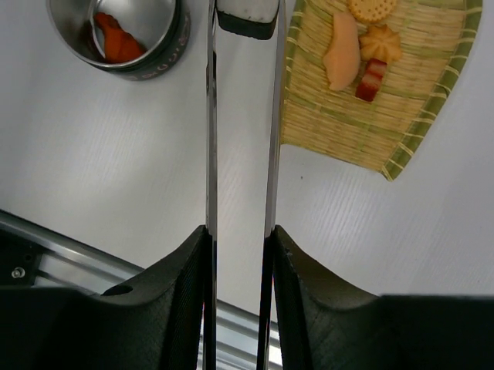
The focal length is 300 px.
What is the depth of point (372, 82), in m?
0.291
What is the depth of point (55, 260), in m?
0.363
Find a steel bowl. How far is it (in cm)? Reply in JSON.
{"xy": [158, 23], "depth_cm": 31.4}
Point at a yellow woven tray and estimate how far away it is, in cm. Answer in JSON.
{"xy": [378, 135], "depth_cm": 30.1}
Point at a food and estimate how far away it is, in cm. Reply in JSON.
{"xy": [342, 58], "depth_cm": 29.7}
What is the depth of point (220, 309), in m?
0.358
